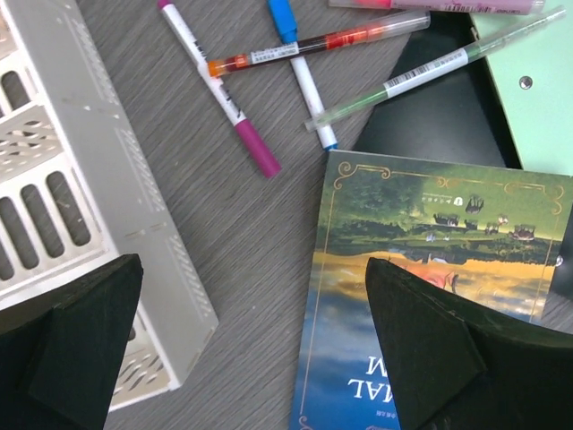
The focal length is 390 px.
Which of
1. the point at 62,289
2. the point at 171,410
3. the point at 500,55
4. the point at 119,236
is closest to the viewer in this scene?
the point at 62,289

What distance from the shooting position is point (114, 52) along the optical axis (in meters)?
0.267

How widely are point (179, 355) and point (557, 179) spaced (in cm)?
23.8

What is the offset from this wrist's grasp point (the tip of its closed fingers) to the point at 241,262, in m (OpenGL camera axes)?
(-0.019, -0.015, -0.129)

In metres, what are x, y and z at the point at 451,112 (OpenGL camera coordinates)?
(0.106, 0.066, -0.257)

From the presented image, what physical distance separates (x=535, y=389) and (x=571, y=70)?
25.3 centimetres

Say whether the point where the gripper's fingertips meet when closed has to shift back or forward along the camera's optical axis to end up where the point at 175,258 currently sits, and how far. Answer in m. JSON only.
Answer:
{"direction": "forward", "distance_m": 0.104}

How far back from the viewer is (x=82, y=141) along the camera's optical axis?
0.650 feet

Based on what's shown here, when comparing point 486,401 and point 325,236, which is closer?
point 486,401

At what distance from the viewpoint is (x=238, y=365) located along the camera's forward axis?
0.286 meters

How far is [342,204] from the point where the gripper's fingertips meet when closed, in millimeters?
110

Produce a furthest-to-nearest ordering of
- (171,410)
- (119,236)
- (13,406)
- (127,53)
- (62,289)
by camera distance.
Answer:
(171,410), (127,53), (119,236), (62,289), (13,406)

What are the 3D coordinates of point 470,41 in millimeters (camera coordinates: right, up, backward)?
(116, 110, -253)

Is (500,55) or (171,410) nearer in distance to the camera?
(500,55)

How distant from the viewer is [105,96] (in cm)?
25.0

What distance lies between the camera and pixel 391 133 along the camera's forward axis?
0.260 m

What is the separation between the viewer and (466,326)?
8.3cm

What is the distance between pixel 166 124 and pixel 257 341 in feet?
0.561

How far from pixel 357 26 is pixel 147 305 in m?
0.218

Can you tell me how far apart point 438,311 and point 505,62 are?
0.210 m

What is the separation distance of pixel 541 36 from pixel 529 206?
0.103m

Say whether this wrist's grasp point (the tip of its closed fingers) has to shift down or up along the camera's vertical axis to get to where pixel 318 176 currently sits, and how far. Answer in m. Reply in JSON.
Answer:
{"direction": "up", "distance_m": 0.045}

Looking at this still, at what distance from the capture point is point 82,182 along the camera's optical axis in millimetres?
186

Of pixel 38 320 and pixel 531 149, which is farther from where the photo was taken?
pixel 531 149

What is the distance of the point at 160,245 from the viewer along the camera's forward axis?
24.1 cm

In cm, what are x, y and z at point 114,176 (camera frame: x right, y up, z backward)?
(-10.0, 2.2, -21.8)

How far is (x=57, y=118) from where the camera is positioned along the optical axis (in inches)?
7.26
